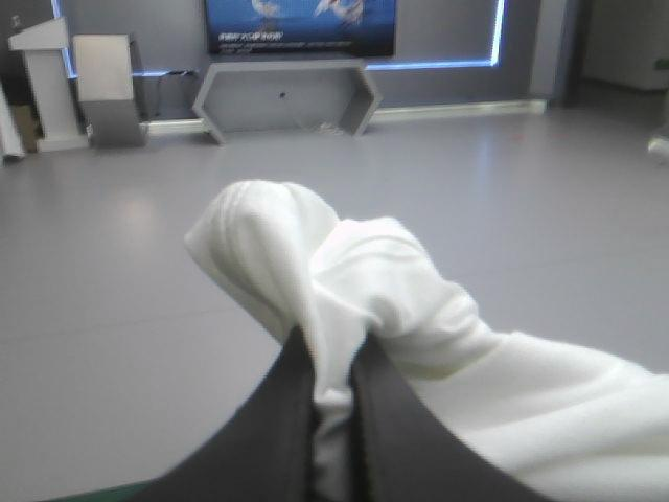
Operator: Say the depth of the surface at (238, 449).
Robot: 70 millimetres
Operator: Please determine how far apart the surface at (431, 421) and the surface at (497, 481) are.
Robot: 17 millimetres
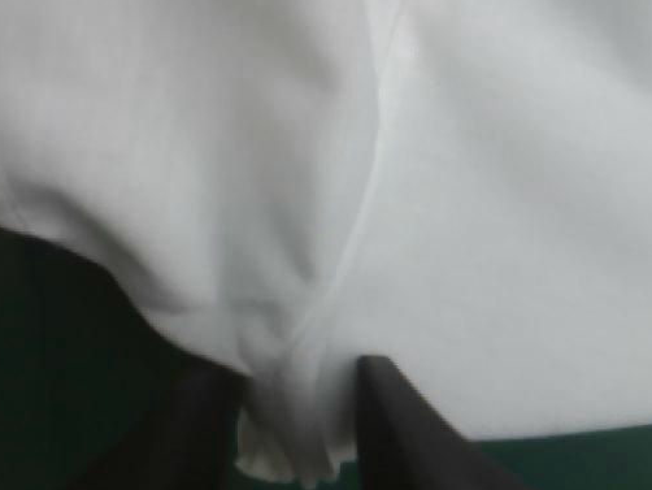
Operator: Say the depth of the surface at (135, 451).
Robot: 83 millimetres
Operator: Please determine how far apart the surface at (448, 295) and the surface at (631, 68) are.
Robot: 60 millimetres
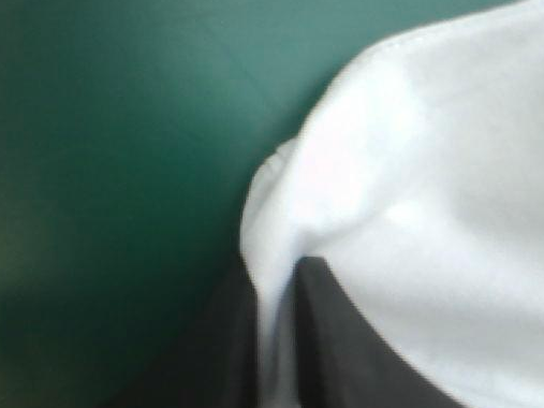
Operator: Say the depth of the surface at (514, 210).
Robot: 127 millimetres
Operator: Please determine how far apart the surface at (411, 0) and the surface at (333, 97) are.
Robot: 30 millimetres
